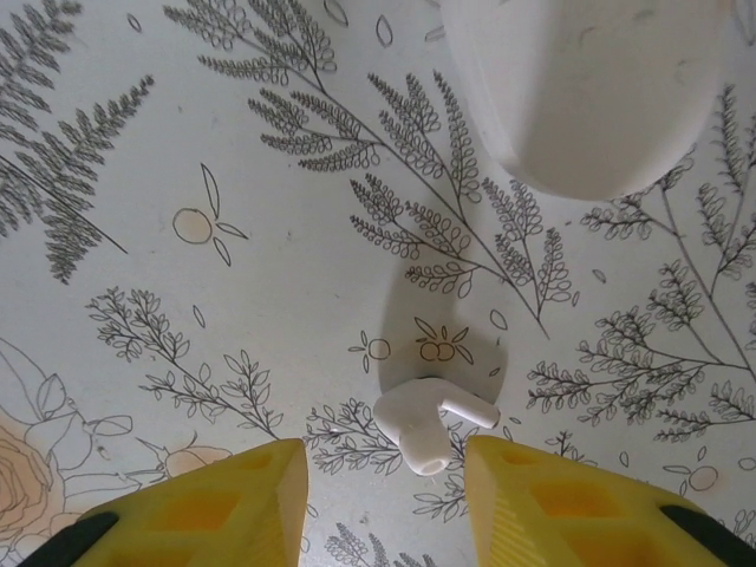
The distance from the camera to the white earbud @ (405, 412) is 4 inches.
